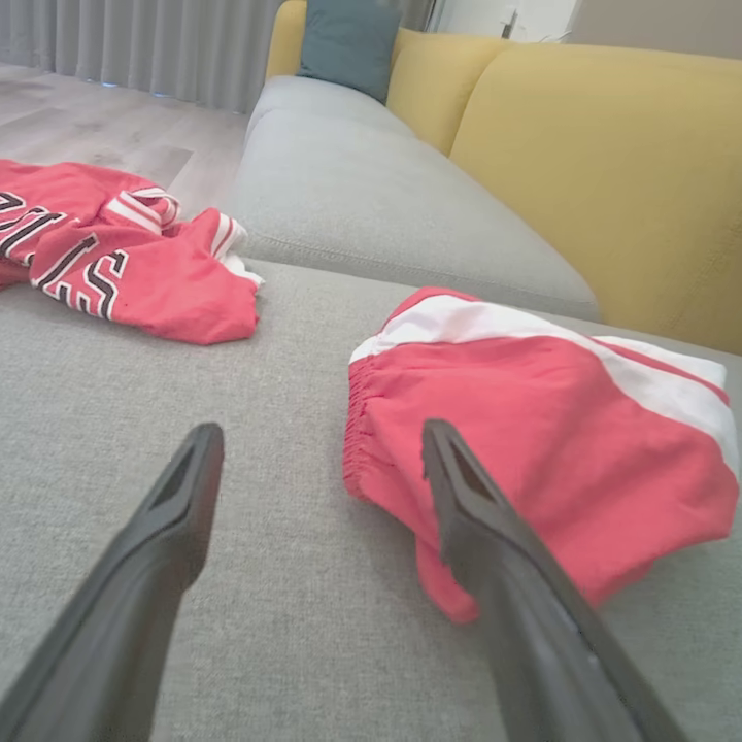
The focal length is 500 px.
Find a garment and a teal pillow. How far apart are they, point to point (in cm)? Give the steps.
Garment: at (592, 415), depth ≈ 21.0 cm
Teal pillow: at (348, 37), depth ≈ 239.3 cm
Gap across the image ≈ 173.1 cm
Depth gap = 239.3 - 21.0 = 218.3 cm
Distance = sqrt(gap across the image^2 + depth gap^2) = sqrt(173.1^2 + 218.3^2) = 278.6 cm
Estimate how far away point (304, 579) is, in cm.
20.3
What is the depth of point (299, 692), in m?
0.17
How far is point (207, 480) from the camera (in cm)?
9.1
